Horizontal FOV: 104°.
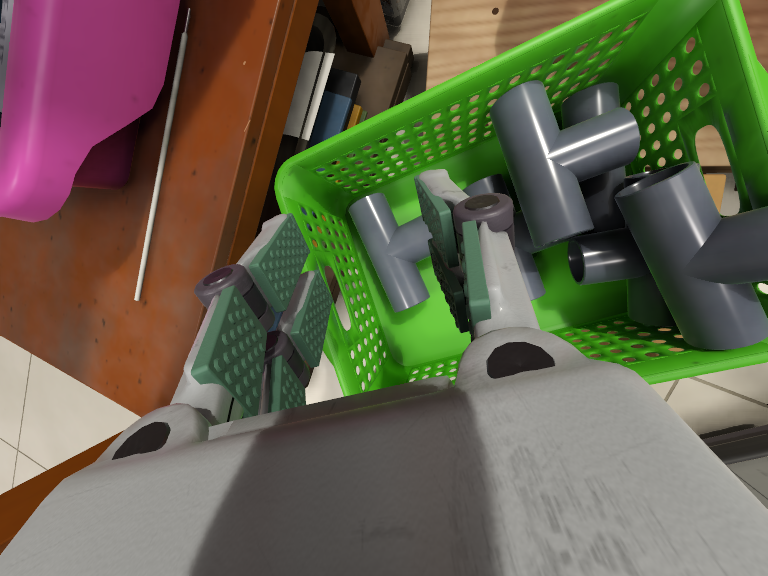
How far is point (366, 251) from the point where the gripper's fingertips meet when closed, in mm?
199

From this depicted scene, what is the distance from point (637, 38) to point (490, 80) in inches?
4.09

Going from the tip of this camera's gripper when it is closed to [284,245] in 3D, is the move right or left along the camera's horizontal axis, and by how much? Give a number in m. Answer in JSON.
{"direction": "left", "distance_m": 0.032}

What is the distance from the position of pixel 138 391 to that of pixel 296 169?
307 millimetres

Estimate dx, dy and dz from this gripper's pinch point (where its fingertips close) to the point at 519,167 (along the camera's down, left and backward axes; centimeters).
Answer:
(-7.7, -10.5, -9.0)

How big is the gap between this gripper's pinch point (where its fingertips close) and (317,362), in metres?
0.046

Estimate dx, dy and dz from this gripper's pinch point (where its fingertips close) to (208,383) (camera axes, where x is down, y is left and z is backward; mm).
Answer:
(30, 29, 68)

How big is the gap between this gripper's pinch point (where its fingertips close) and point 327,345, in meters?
0.131

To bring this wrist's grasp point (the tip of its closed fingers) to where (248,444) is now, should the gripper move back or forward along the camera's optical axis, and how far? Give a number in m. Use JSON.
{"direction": "back", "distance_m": 0.090}

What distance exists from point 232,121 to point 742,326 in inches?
15.80

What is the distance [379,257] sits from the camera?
283mm

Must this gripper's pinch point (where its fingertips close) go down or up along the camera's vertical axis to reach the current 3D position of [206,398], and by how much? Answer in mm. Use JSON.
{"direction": "down", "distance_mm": 33}

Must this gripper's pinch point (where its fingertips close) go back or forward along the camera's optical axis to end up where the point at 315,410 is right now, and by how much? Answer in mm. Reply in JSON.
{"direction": "back", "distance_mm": 82}

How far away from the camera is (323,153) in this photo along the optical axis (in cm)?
23.0

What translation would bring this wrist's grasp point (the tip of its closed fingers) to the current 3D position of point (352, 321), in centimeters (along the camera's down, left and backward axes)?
(4.2, 2.3, -14.8)

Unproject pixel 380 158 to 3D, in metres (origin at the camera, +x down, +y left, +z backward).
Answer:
(-0.112, 0.003, -0.260)

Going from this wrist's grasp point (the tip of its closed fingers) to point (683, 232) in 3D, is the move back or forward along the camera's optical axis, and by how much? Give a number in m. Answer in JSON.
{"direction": "forward", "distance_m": 0.044}

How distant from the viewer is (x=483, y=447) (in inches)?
1.19

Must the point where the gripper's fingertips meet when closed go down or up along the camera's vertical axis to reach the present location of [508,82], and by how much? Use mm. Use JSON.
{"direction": "up", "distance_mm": 134}

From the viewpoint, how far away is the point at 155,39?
0.248 metres
